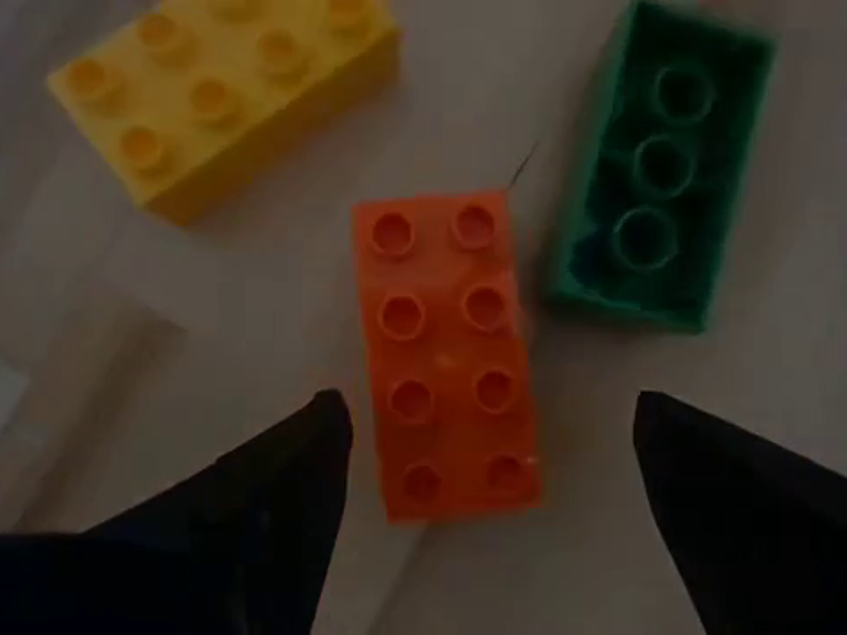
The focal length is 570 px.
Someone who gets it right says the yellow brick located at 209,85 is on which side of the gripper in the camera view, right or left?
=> Left
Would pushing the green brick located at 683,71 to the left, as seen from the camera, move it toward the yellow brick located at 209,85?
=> Yes
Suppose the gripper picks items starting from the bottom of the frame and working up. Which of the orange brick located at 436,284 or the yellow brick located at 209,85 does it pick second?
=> The yellow brick
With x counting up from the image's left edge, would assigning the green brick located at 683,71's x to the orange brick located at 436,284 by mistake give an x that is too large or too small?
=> Too large
